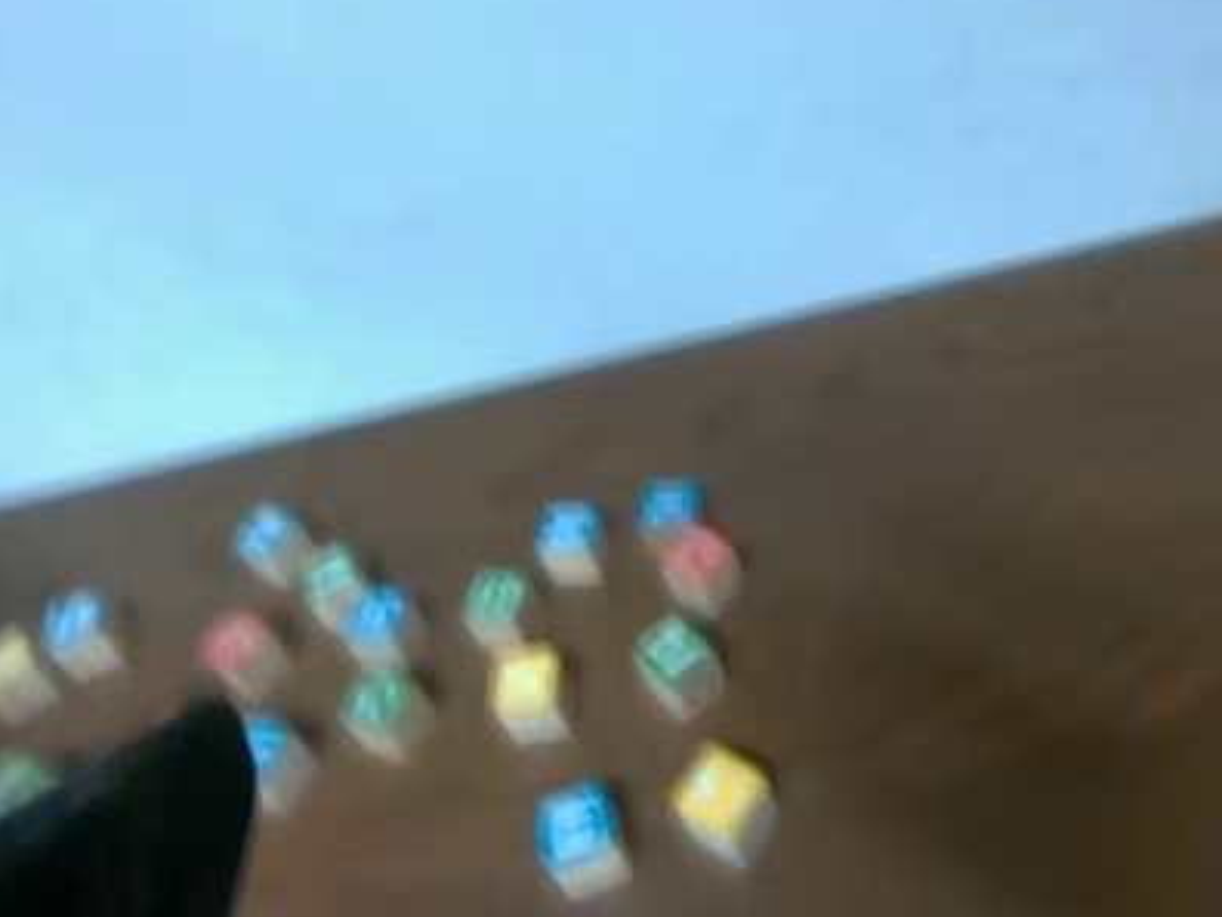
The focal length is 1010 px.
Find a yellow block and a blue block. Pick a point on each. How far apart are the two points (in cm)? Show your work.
Yellow block: at (720, 788), depth ~ 43.3 cm
Blue block: at (578, 813), depth ~ 43.4 cm
Gap in the image plane ~ 6.3 cm
Depth gap = 43.4 - 43.3 = 0.1 cm
Distance = sqrt(gap in the image plane**2 + depth gap**2) = sqrt(6.3**2 + 0.1**2) = 6.3 cm
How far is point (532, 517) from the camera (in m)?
0.620
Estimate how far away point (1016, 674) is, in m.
0.485
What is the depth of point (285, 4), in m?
0.548
